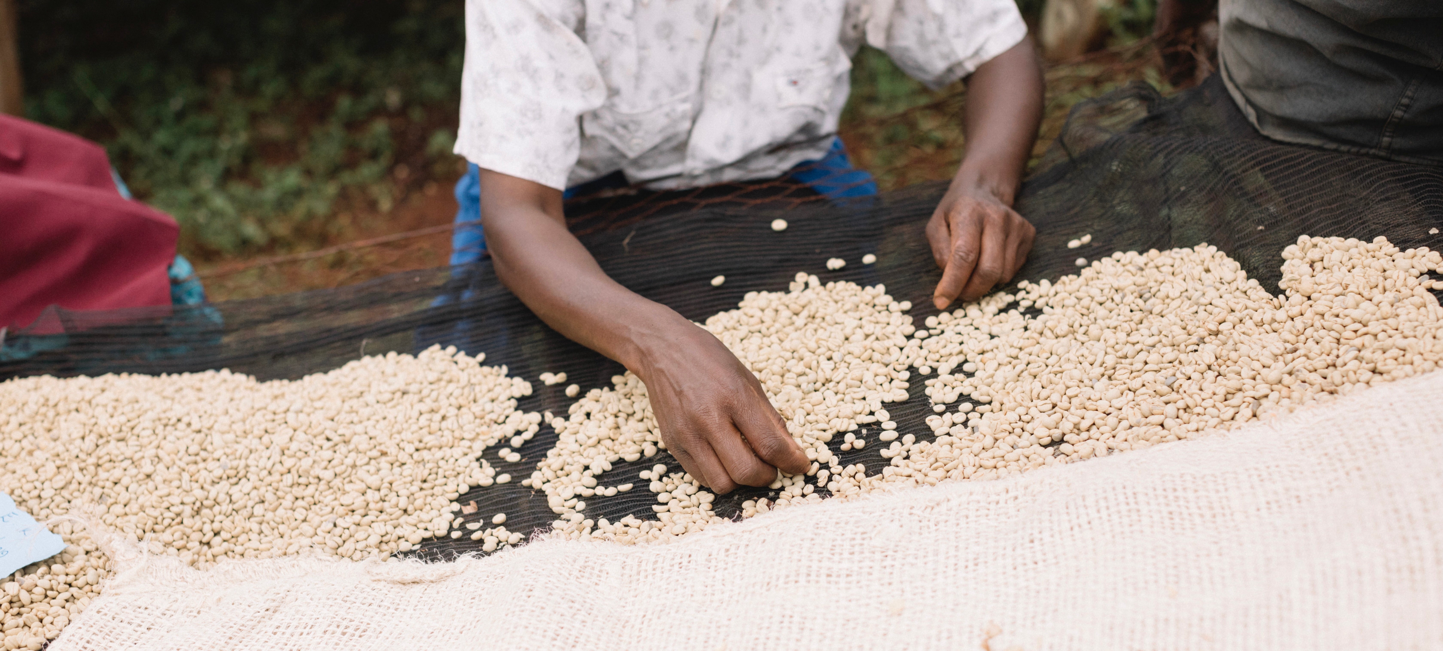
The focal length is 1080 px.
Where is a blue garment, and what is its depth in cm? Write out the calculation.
Position in the image: (805, 172)
Edges: (456, 218), (866, 172)
Span in pixels = sqrt((866 - 456)^2 + (218 - 172)^2) = 413 px
Physical span: about 40.0 cm
Distance from the camera = focal length * physical span / span in pixels = 1080 * 40.0 / 413 = 104.6 cm
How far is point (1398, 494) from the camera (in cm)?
58.6
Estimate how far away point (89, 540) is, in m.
0.77
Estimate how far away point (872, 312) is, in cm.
86.2
